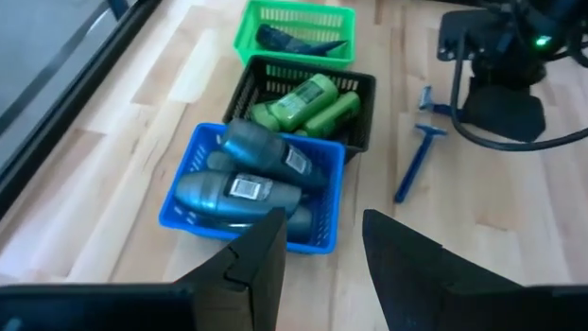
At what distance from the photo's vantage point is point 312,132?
34.7 cm

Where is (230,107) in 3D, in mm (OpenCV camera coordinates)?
(-68, -62, 330)

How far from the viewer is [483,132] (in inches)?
15.03

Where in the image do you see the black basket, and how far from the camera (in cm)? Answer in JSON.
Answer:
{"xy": [356, 127], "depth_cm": 37.4}

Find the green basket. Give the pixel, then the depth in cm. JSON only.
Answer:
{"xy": [295, 13], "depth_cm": 44.1}

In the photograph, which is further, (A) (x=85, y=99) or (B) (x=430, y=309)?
(A) (x=85, y=99)

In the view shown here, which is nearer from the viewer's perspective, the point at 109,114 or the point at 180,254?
the point at 180,254

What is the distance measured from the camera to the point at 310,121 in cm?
34.7

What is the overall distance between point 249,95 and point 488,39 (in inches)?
10.25

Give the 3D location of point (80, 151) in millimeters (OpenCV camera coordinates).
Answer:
(-254, -16, 365)

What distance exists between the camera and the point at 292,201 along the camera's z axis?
26.2cm

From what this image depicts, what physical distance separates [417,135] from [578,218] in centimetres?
19.6

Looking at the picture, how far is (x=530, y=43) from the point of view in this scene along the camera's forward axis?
281mm

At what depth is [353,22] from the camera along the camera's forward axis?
1.368 feet

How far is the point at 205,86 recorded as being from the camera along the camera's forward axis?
42.3 centimetres

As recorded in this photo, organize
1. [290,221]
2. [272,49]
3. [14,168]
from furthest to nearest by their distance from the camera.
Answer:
[272,49]
[14,168]
[290,221]

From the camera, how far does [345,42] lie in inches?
16.21

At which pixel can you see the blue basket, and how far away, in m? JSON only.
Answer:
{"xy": [170, 215], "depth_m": 0.270}

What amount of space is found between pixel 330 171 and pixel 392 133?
0.400ft

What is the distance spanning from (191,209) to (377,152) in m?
0.226
